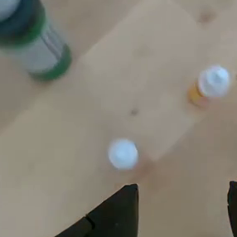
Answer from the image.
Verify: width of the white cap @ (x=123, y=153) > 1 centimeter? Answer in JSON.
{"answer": true}

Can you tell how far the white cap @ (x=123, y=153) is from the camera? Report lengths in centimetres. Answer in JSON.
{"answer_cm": 18.2}

